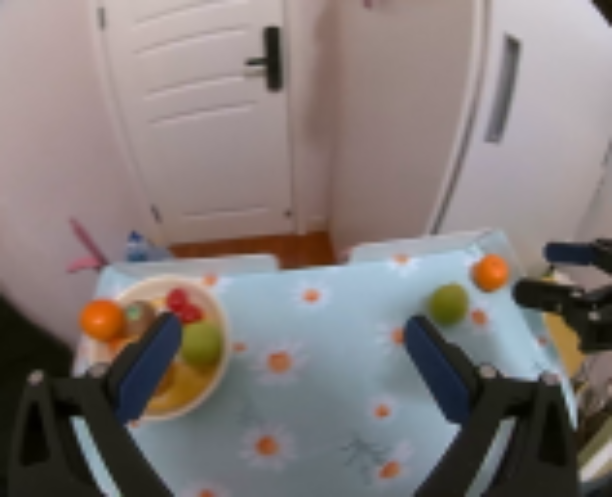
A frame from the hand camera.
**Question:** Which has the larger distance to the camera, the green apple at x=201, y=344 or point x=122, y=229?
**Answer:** point x=122, y=229

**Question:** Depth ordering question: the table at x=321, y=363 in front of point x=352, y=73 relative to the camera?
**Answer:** yes

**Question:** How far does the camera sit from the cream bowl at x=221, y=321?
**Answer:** 11.2 in

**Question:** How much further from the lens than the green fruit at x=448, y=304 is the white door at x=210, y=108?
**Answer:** 25.2 in

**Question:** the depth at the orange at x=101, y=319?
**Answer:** 9.0 in

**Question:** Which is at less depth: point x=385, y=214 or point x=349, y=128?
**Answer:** point x=385, y=214

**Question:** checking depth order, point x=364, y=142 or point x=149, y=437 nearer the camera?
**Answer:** point x=149, y=437

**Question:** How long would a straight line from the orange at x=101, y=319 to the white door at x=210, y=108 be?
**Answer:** 38.5 in

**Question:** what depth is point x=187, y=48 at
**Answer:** 28.2 in

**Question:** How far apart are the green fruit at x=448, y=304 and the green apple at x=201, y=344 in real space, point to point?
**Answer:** 11.3 in

